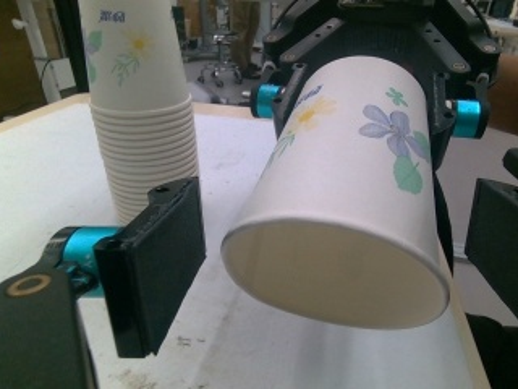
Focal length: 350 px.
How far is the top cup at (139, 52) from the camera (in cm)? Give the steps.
Physical size ~ 6.0 cm
Opposite edges: (86, 59), (179, 48)
Apparent size = sqrt((179 - 86)**2 + (59 - 48)**2) = 94 px
Depth = focal length * physical size / apparent size = 350 * 6.0 / 94 = 22.3 cm
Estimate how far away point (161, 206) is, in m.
0.08
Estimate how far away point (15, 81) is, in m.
2.11
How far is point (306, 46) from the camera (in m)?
0.17
